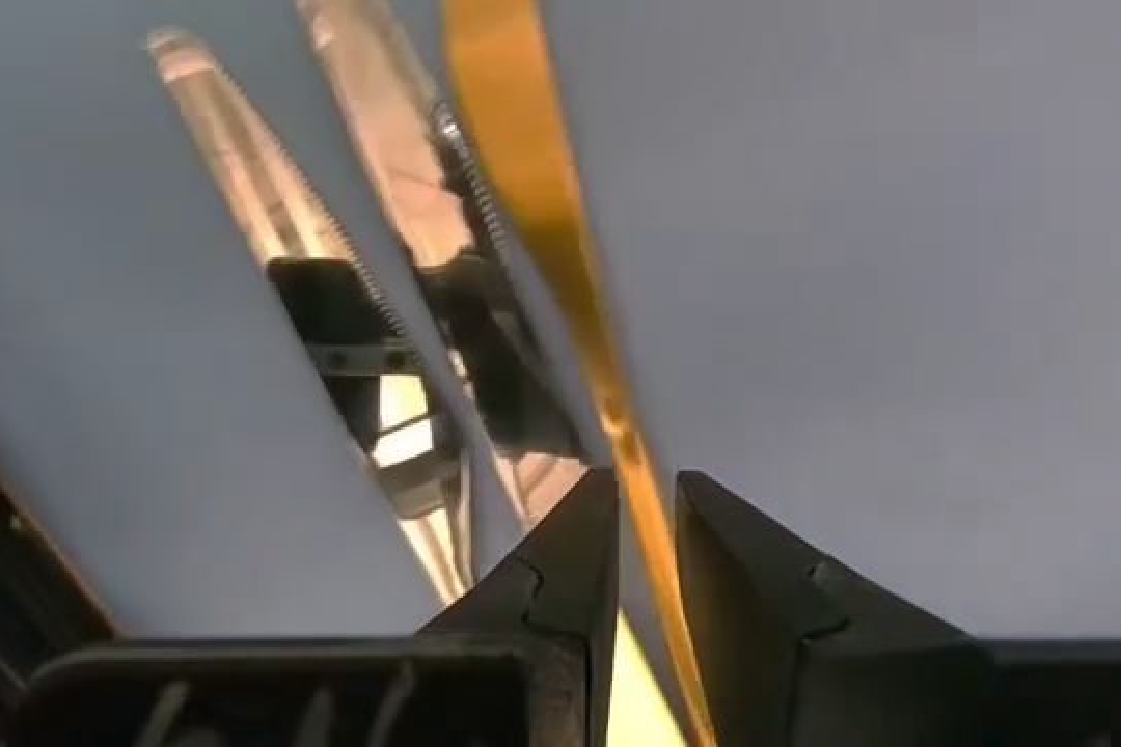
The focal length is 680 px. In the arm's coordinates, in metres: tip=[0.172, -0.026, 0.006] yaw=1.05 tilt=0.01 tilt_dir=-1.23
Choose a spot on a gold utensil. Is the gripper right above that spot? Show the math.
Gold utensil: at (517, 169)
Spot straight below the gripper: (640, 451)
Offset right in the image ≈ -0.021 m
Offset up in the image ≈ 0.050 m
Image right, in the arm's axes = (cos(yaw), sin(yaw)) = (cos(1.05), sin(1.05)) = (0.498, 0.867)
Image up, in the arm's axes = (-sin(yaw), cos(yaw)) = (-0.867, 0.498)
Move = offset right × image right + offset up × image up = -0.021 × (0.498, 0.867) + 0.050 × (-0.867, 0.498) = (-0.054, 0.007) m
Target = tip + move = (0.172, -0.026) + (-0.054, 0.007) = (0.118, -0.019) m
Distance to move = √((-0.054)² + 0.007²) = 0.054 m
Lined up (within 0.02 m)? 0.054 ≥ 0.02, so no
